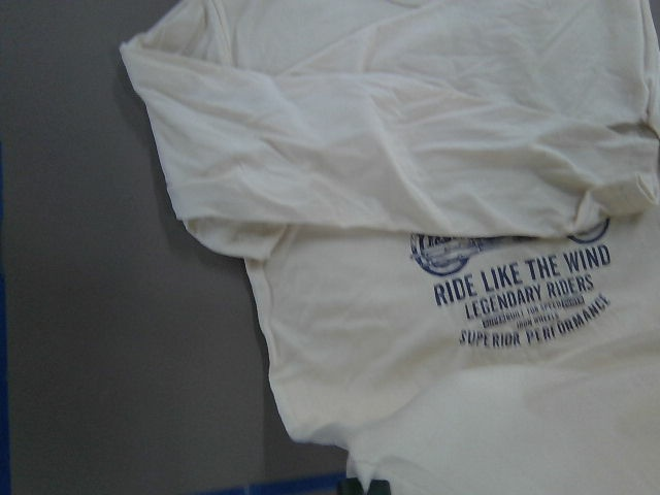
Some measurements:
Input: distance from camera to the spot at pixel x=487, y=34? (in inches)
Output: It's 15.8 inches away.
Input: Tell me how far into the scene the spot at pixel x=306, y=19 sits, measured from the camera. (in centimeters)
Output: 37.7 centimeters or so.
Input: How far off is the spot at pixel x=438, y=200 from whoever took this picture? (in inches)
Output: 15.0 inches.
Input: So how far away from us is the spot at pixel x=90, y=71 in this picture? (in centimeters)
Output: Roughly 35.1 centimeters.
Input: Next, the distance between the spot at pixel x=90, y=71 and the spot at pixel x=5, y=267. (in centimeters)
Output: About 15.2 centimeters, straight-line.
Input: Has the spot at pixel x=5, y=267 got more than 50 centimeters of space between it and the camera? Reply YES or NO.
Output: NO.
